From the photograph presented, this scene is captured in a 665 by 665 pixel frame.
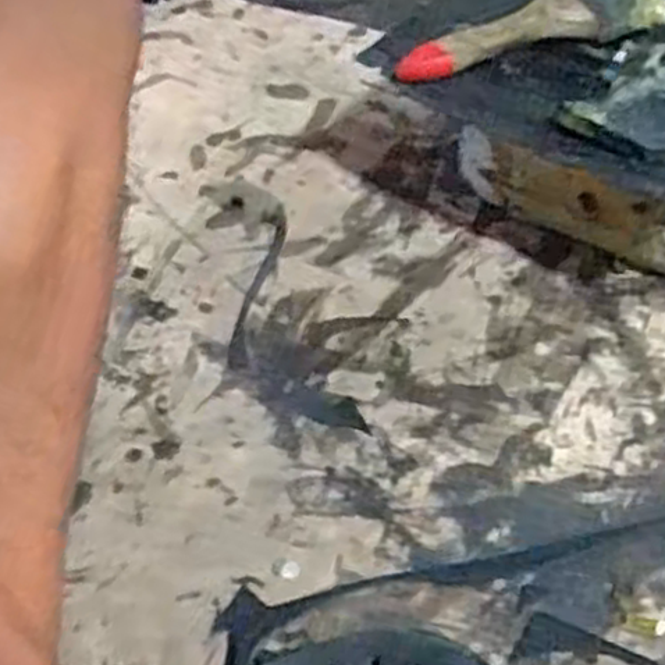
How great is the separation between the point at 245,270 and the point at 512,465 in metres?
0.23

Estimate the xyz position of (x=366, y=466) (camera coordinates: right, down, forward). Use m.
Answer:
(0.019, 0.074, 0.565)

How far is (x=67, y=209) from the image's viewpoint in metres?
0.38

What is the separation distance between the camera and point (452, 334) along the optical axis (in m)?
0.61

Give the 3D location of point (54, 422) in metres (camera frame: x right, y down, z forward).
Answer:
(-0.103, 0.033, 0.386)

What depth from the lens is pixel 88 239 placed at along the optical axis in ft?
1.26

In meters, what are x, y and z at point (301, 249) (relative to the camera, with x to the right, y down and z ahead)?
(-0.021, -0.056, 0.684)

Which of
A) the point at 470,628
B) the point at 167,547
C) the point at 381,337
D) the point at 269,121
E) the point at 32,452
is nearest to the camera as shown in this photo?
the point at 32,452

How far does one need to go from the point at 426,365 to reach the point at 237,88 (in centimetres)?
30.6

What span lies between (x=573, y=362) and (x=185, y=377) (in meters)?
0.24

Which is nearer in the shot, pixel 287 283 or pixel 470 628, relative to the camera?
pixel 470 628

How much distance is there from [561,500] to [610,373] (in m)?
0.09

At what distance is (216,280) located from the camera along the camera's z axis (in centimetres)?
67.7

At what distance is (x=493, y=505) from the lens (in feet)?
1.78

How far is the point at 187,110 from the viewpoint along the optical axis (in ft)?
2.53

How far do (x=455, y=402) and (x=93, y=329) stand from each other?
0.831 feet

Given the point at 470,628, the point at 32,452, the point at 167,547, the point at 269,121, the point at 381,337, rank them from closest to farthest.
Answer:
the point at 32,452 → the point at 470,628 → the point at 167,547 → the point at 381,337 → the point at 269,121

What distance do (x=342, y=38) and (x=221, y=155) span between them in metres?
0.15

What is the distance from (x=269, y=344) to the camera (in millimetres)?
640

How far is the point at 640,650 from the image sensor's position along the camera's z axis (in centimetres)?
48.8

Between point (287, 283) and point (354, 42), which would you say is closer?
point (287, 283)

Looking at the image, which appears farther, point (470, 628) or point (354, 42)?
point (354, 42)

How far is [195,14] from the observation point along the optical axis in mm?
828
